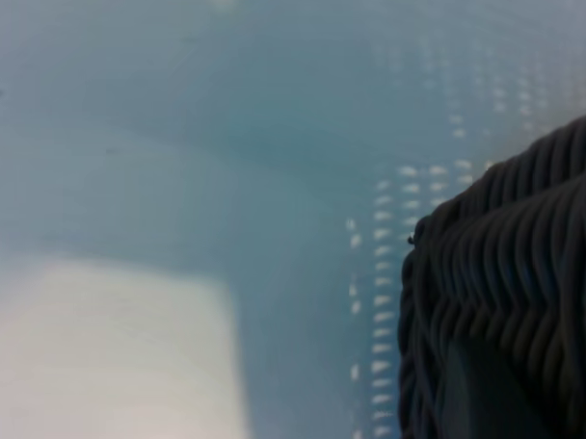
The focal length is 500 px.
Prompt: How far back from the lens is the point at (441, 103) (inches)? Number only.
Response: 7.8

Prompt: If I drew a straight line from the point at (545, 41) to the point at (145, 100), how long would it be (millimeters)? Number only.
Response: 167

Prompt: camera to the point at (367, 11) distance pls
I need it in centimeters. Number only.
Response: 18.7

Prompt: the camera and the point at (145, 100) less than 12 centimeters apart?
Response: no

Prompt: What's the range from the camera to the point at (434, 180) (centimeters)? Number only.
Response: 20.0

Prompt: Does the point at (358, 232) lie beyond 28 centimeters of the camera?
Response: no

